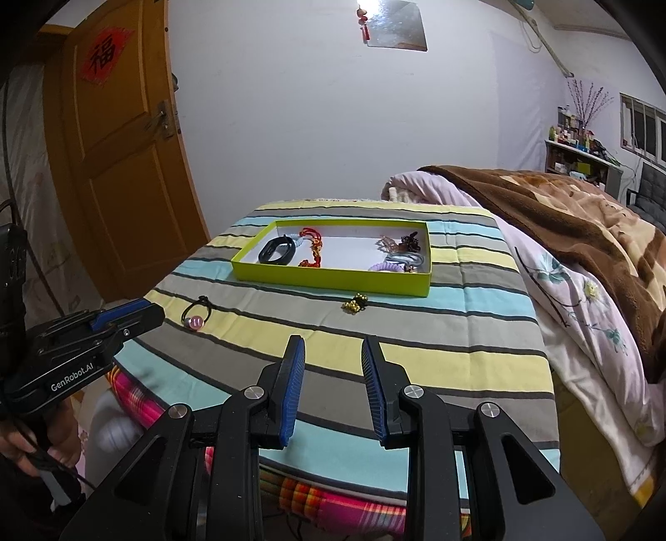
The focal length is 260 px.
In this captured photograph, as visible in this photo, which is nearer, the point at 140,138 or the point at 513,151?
the point at 140,138

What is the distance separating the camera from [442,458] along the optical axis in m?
0.049

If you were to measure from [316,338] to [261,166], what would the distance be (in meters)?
1.332

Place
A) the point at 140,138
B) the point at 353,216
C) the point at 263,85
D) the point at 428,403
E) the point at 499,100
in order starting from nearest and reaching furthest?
the point at 428,403, the point at 353,216, the point at 140,138, the point at 263,85, the point at 499,100

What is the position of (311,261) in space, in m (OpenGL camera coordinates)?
(-0.029, 0.028, -0.388)

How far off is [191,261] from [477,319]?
1.582 feet

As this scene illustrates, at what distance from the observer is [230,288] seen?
360 mm

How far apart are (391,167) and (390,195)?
74.5cm

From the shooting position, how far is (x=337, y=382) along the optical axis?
0.710ft

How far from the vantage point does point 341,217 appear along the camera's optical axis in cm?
52.7

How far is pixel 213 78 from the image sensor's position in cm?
97.4

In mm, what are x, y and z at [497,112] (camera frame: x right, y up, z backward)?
(1191, 1201, -1241)

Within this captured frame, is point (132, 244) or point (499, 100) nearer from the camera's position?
point (132, 244)

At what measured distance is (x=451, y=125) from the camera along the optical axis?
129.3cm

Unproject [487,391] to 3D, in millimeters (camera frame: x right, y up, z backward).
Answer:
(138, -98, -179)

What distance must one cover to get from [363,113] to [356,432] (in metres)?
1.501

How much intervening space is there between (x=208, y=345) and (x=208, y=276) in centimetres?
16.2

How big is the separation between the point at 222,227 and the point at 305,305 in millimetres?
1395

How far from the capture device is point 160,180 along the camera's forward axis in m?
0.934

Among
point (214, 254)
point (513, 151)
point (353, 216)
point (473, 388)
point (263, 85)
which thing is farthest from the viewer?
point (513, 151)

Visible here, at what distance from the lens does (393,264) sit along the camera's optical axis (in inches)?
13.53

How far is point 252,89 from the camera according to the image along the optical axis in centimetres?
105.8

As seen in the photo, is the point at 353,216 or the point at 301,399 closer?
the point at 301,399
